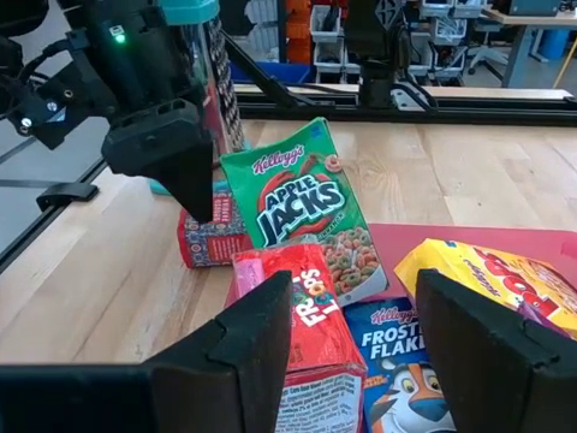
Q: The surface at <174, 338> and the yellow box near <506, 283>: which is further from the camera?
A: The surface at <174, 338> sits farther back.
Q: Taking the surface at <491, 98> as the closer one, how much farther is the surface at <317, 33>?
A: That's about 133.7 cm.
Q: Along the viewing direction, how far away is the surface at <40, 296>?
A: 33.3 cm or so.
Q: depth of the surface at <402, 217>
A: Its depth is about 40.4 cm.
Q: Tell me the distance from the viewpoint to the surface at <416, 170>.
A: Close to 48.4 cm.
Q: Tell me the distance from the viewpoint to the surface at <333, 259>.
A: I'd say 24.7 cm.
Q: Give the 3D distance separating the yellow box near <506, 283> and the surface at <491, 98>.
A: I'd say 52.2 cm.
